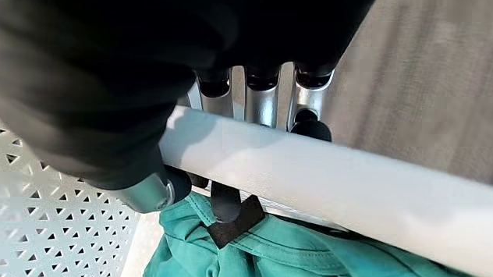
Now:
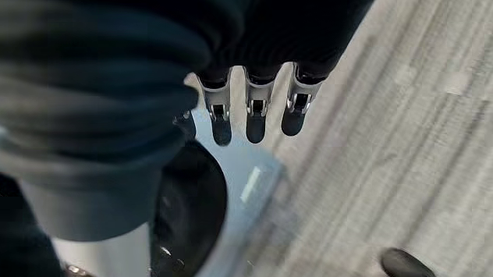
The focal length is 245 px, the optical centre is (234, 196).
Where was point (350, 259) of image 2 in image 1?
hidden
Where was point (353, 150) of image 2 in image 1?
[403, 121]
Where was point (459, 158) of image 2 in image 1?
out of view
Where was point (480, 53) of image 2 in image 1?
out of view
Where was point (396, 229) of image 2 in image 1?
hidden
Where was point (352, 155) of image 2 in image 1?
[402, 127]
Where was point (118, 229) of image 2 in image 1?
on the gripper
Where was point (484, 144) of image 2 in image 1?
out of view
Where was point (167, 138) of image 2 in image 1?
on the gripper
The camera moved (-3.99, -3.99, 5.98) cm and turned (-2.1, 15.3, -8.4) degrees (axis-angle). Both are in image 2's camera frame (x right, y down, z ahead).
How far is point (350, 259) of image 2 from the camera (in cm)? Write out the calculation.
In image 1: hidden, so can't triangulate
Depth ≈ 60.2 cm
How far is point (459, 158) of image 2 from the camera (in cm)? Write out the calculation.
In image 1: out of view, so can't triangulate
Depth ≈ 52.7 cm
